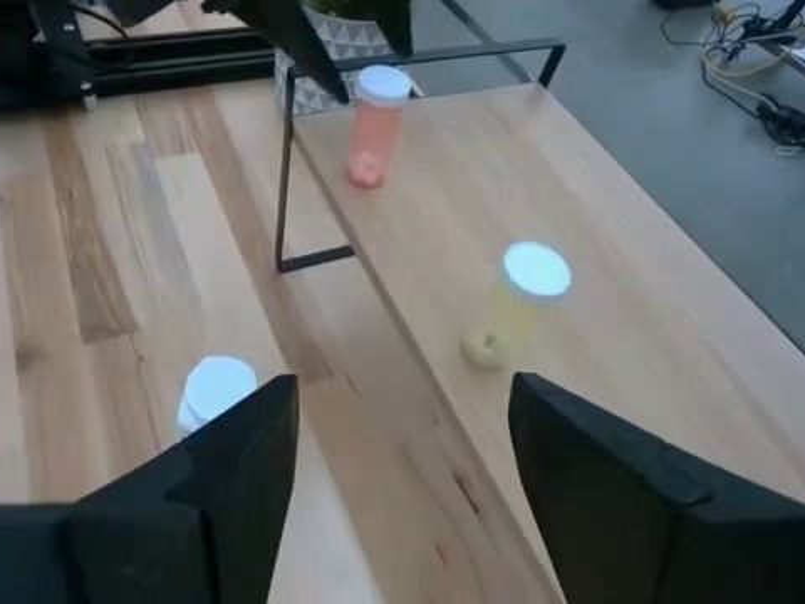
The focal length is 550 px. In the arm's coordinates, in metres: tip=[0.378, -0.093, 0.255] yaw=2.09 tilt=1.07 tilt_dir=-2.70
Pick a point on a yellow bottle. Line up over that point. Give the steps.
Yellow bottle: at (517, 302)
Going straight down, the gripper lands: below the picture
Offset right in the picture ≈ 0.058 m
Offset up in the picture ≈ 0.085 m
Picture right, in the arm's axes = (cos(yaw), sin(yaw)) = (cos(2.09), sin(2.09)) = (-0.496, 0.868)
Picture up, in the arm's axes = (-sin(yaw), cos(yaw)) = (-0.868, -0.496)
Move = offset right · picture right + offset up · picture up = 0.058 · (-0.496, 0.868) + 0.085 · (-0.868, -0.496) = (-0.103, 0.008) m
New position = tip + move = (0.378, -0.093) + (-0.103, 0.008) = (0.275, -0.085) m
Length of the move = √((-0.103)² + 0.008²) = 0.103 m
Lined up to begin with (within 0.02 m)? 0.103 ≥ 0.02, so no
